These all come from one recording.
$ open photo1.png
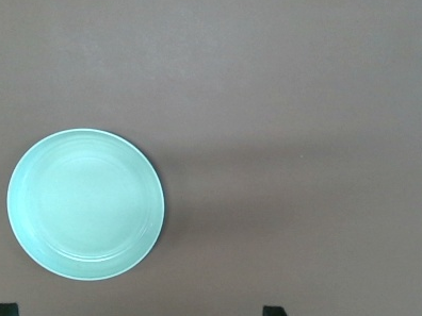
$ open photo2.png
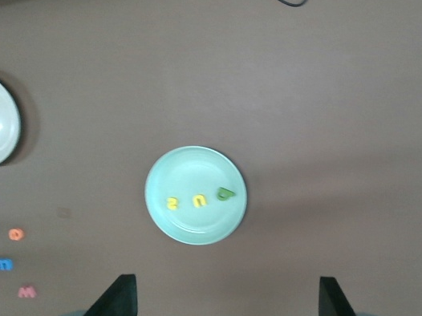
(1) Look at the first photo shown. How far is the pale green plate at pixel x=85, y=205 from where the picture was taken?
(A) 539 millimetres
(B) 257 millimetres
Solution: (A)
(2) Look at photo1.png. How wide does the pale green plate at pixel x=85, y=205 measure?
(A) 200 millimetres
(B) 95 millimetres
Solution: (A)
